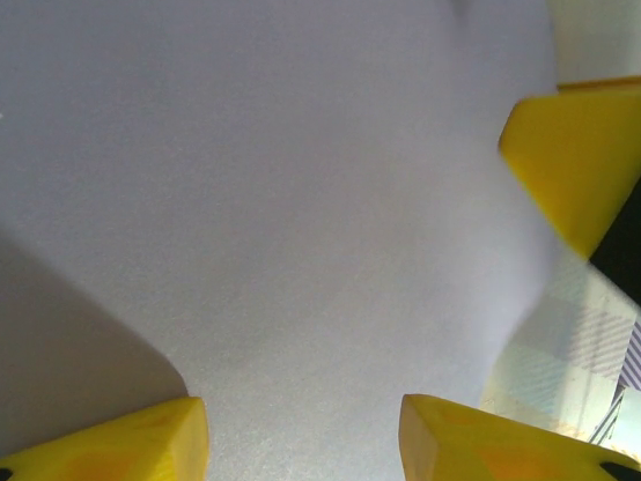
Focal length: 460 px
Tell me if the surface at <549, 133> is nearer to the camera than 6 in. Yes
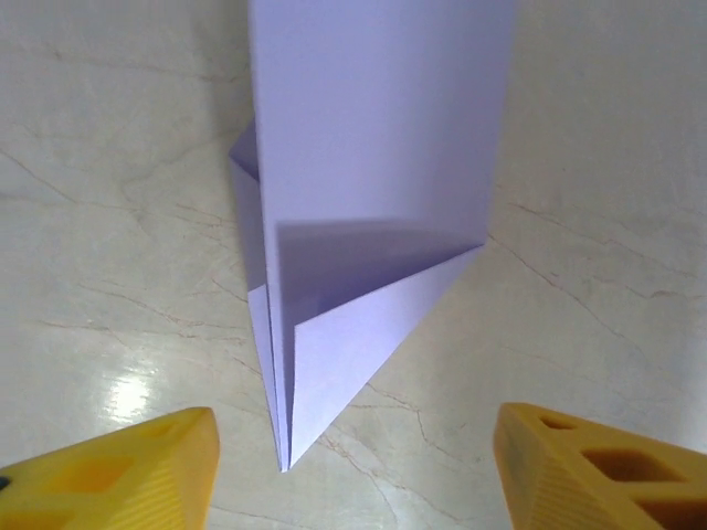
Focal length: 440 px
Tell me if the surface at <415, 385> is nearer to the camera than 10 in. Yes
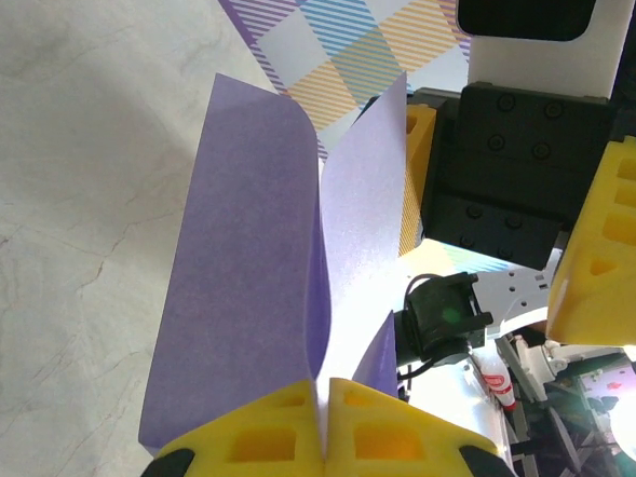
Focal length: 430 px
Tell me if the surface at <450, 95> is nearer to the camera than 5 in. No
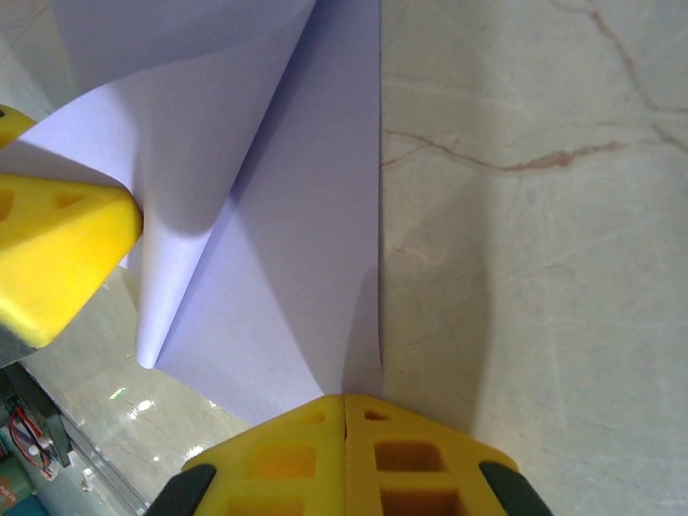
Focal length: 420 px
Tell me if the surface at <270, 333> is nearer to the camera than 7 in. Yes
